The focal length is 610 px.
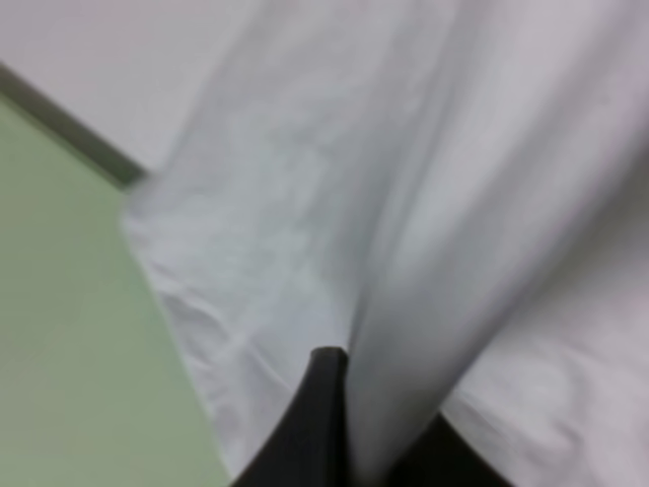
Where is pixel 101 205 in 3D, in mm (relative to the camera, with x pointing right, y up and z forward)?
(-111, 18, 311)

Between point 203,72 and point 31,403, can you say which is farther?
point 31,403

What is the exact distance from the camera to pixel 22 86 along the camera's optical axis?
1.049ft

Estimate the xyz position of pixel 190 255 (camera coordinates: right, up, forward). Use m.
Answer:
(-0.061, -0.007, 0.281)

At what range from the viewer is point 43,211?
0.328 metres

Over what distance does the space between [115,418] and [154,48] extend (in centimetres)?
19.2

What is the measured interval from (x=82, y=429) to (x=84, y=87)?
0.603 ft

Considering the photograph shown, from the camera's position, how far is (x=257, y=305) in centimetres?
27.4

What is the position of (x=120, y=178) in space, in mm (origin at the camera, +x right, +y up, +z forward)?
(-100, 31, 304)

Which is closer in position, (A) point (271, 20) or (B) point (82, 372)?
(A) point (271, 20)

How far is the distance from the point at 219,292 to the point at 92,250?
0.277ft

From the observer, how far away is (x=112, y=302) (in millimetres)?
319

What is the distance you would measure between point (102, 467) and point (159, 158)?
17.6 centimetres

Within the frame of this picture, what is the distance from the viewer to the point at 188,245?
0.281m

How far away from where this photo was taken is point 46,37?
0.310 m

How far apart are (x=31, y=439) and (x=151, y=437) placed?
0.285 feet

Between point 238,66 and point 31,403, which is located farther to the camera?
point 31,403

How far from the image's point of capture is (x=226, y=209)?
27.5 centimetres

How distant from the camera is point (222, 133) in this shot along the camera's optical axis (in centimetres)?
27.1

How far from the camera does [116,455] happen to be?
33.7cm

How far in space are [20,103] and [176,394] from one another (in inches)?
6.68
